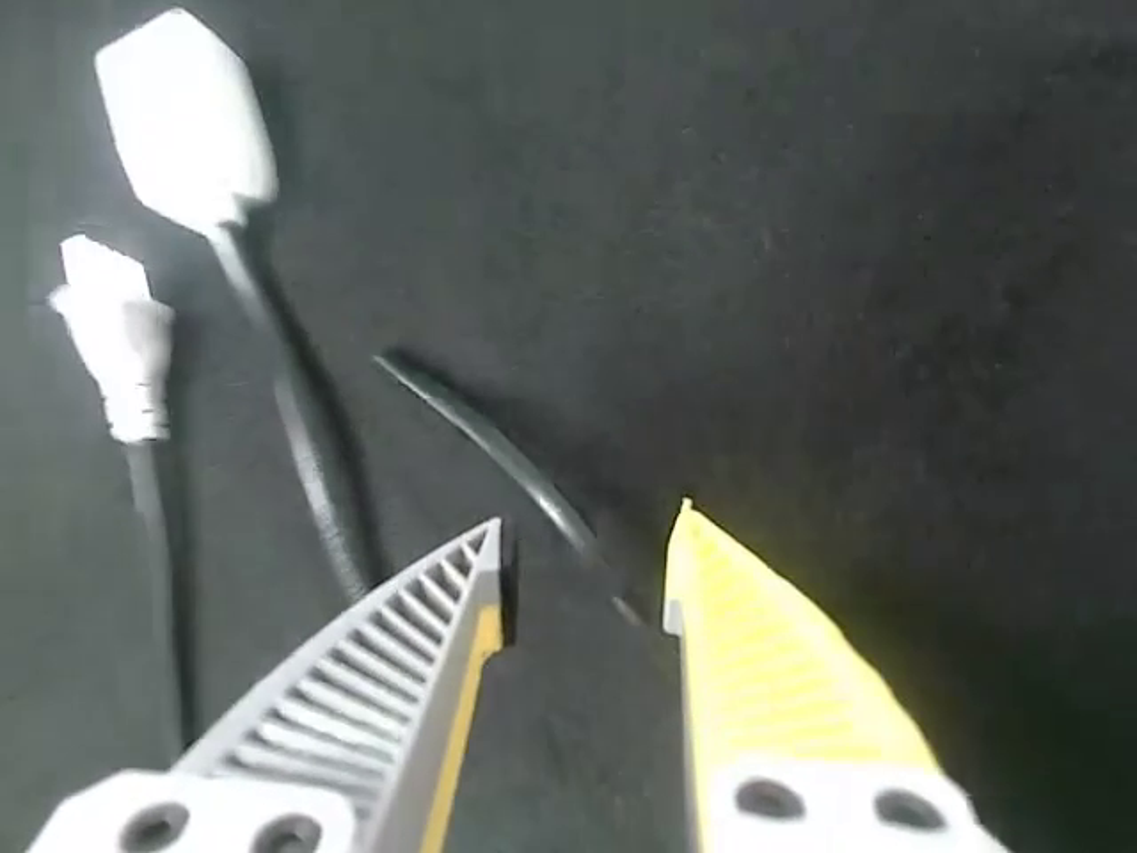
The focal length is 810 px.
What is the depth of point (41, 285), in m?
0.229
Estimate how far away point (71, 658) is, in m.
0.199
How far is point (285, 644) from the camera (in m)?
0.183
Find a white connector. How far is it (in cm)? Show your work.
Location: (119, 329)
Edge pixels: (81, 354), (171, 313)
Size in the image = √((171 - 81)² + (354 - 313)²) = 99 px
Physical size ≈ 2.4 cm
Depth = focal length · physical size / size in the image = 810 · 2.4 / 99 = 19.6 cm
